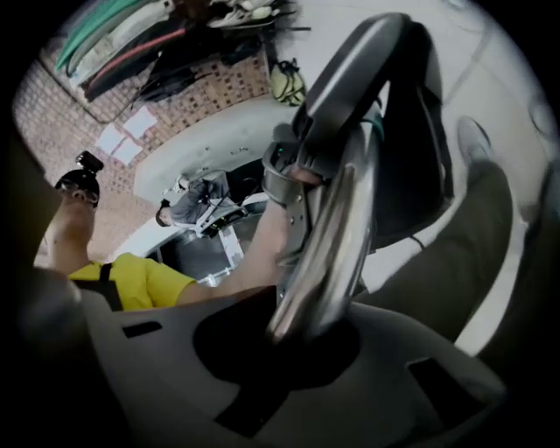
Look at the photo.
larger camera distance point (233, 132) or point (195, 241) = point (195, 241)
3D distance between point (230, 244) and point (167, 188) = 1.04 m
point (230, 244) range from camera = 1.75 m
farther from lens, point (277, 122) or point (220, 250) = point (220, 250)
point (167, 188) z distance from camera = 1.06 m
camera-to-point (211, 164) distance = 1.12 m
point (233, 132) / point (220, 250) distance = 1.47 m
